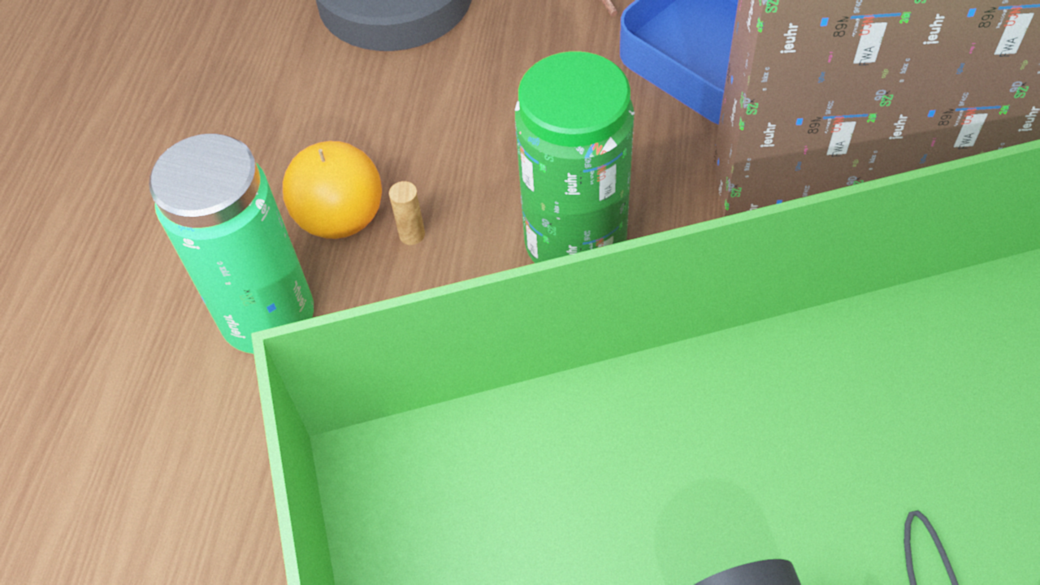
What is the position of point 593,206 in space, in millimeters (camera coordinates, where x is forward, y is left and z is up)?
(648, -44, 52)

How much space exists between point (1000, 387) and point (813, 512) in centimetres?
14.7

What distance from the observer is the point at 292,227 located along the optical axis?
2.473ft

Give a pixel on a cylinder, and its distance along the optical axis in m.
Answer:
[407,213], 0.711 m

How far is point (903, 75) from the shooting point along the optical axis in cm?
62.9

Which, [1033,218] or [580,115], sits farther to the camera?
[1033,218]

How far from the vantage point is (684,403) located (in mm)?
660

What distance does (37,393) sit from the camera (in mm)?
690

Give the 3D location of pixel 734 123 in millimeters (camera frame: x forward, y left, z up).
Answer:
(680, -136, 108)

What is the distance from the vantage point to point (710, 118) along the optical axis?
2.583ft

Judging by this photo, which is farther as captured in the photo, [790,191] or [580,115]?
[790,191]

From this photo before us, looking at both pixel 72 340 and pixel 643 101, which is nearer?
pixel 72 340

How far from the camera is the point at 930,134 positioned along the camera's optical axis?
0.67 metres

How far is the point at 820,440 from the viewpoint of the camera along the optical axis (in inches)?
25.29

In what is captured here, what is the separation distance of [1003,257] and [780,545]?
259 mm

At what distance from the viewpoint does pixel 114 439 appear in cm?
66.9

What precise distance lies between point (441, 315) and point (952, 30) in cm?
32.8

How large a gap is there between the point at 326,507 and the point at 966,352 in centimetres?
40.6
